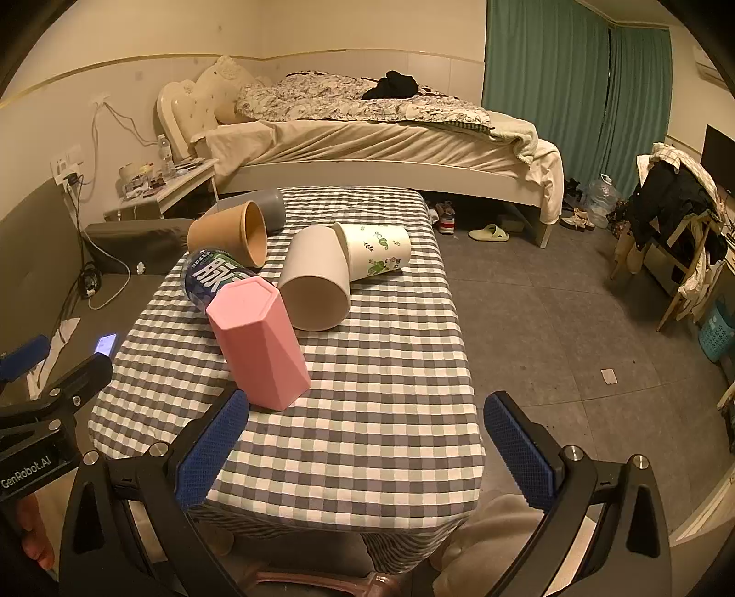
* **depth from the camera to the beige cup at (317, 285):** 9.6 inches
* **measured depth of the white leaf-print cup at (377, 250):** 11.9 inches
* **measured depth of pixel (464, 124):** 40.3 inches
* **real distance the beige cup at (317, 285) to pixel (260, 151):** 50.9 inches
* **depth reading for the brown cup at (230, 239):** 11.8 inches
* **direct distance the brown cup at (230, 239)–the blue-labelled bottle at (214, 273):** 2.9 inches
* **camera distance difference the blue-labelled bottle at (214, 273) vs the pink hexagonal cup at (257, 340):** 3.0 inches
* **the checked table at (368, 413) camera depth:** 8.6 inches
